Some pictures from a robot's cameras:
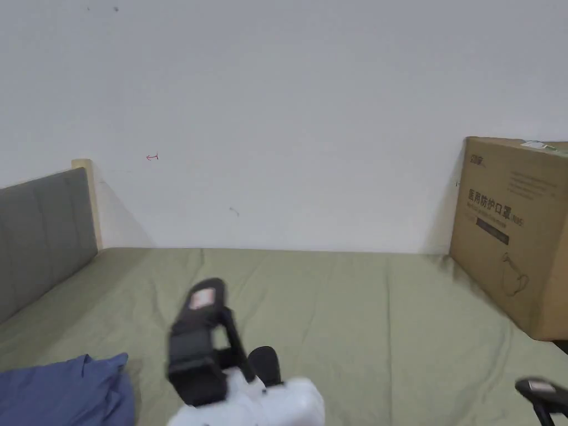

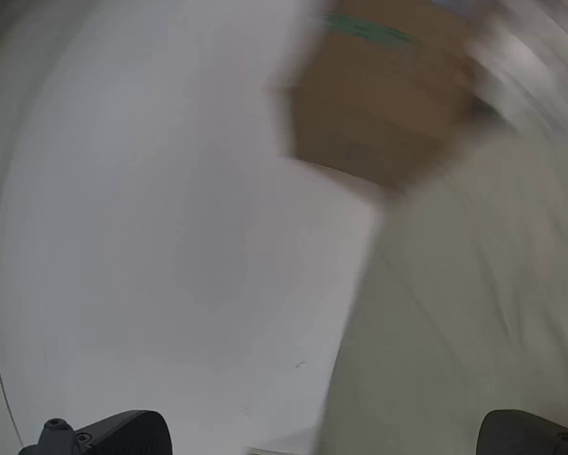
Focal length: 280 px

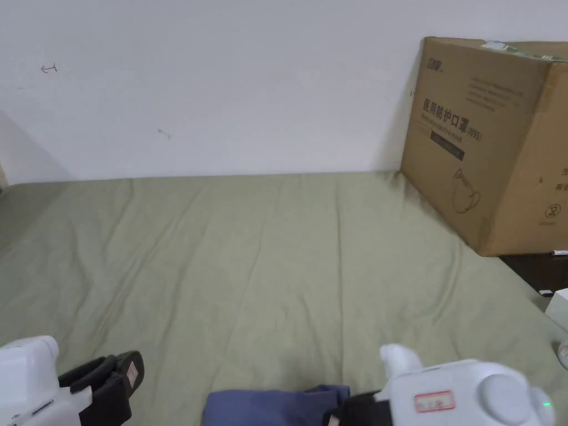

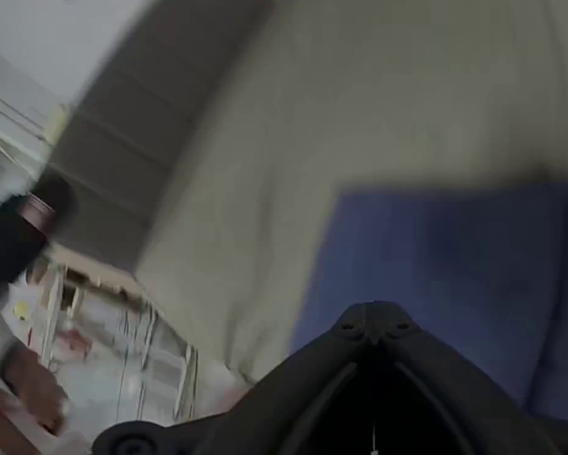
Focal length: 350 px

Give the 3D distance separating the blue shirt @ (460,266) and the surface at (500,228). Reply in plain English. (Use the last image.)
Straight line: 3.7 cm.

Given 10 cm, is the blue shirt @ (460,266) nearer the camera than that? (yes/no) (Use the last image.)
No

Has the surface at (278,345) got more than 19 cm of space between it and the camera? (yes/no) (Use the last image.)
Yes

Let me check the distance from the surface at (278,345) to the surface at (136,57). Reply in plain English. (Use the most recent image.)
I'd say 90.3 cm.

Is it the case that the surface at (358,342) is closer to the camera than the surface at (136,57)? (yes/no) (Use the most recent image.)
Yes

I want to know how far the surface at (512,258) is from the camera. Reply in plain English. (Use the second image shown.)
Approximately 29.2 cm.

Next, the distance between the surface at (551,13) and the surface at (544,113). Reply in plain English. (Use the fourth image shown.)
roughly 10.4 cm

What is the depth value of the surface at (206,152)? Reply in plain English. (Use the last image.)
Somewhere near 78.2 cm.

